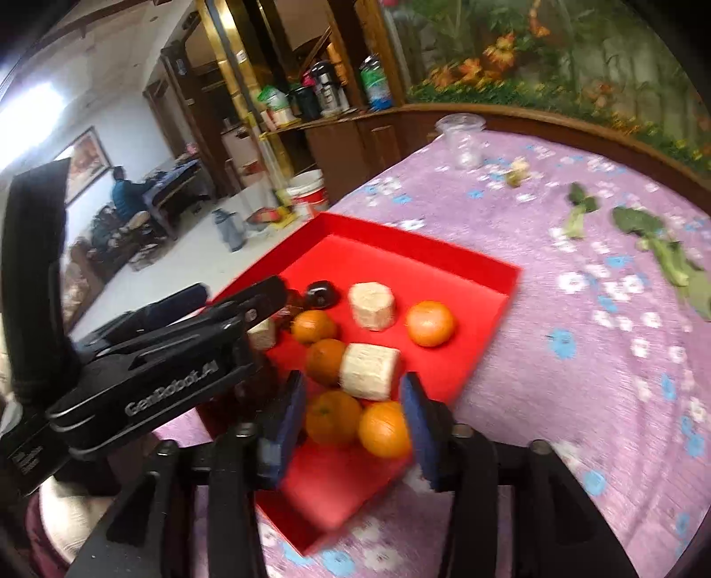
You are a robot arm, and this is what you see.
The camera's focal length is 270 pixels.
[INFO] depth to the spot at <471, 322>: 19.8 centimeters
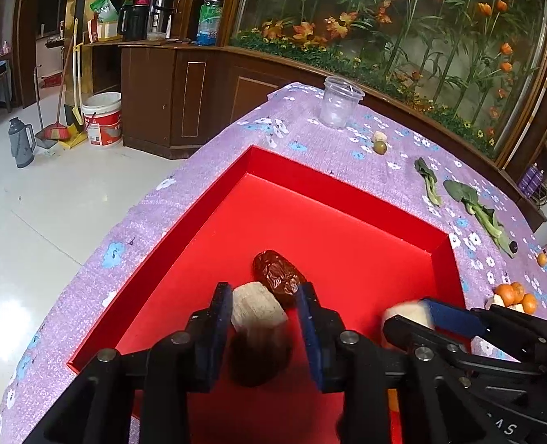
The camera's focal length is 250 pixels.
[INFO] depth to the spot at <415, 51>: 94.7 centimeters
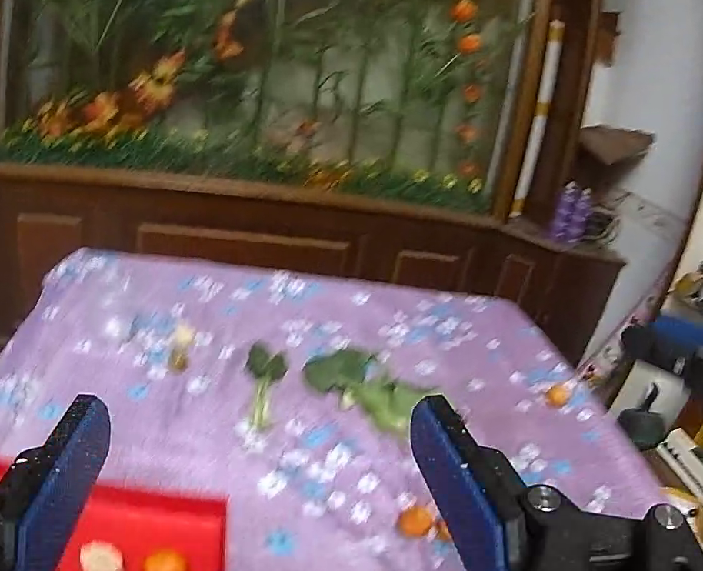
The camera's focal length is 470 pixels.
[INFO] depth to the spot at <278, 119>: 141.3 centimeters
